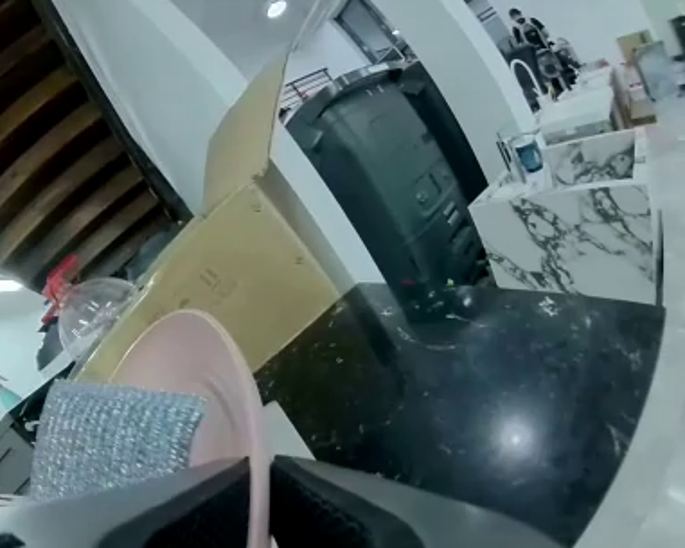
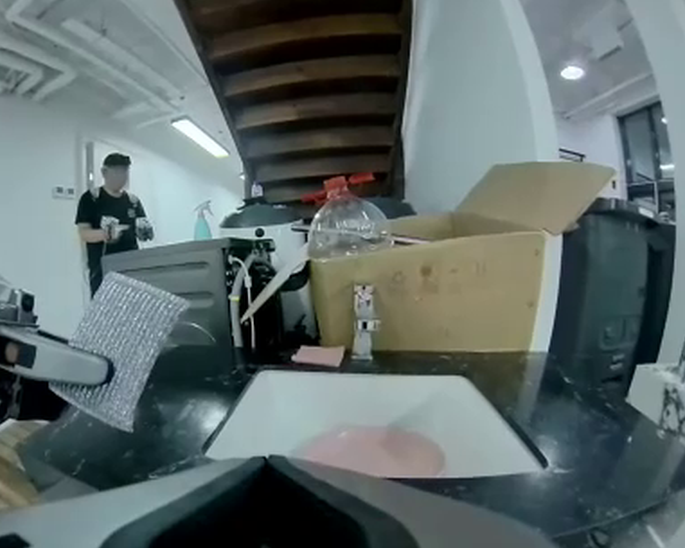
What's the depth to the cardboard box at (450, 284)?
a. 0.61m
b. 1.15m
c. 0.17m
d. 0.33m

a

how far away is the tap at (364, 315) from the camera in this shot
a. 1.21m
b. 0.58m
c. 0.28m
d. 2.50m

b

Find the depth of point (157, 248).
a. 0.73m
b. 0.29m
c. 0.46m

a

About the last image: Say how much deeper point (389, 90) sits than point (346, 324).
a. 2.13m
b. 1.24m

b

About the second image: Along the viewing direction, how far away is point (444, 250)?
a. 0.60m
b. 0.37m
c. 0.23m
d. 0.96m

a

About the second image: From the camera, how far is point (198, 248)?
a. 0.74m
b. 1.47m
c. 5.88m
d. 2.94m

a

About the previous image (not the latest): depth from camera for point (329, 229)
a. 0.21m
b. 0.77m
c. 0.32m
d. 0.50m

b

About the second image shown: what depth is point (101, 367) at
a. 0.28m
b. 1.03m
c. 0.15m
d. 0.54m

c

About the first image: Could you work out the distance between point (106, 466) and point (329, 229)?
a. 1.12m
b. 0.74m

b

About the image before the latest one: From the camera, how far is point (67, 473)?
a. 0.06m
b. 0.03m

a

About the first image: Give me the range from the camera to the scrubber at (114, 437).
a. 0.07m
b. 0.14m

a

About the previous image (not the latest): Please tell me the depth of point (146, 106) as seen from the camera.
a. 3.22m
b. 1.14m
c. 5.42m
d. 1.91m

b

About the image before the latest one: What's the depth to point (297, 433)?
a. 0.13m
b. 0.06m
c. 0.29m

c

